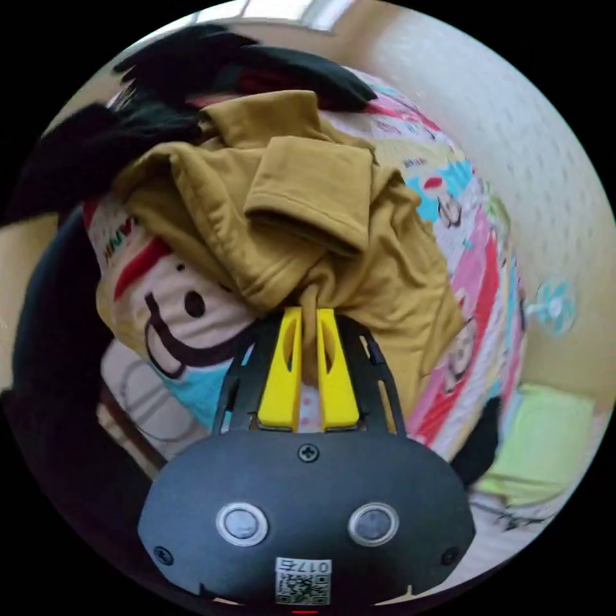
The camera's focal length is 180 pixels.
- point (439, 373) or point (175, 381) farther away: Point (439, 373).
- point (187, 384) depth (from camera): 121 millimeters.
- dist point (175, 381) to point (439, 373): 349 millimeters.
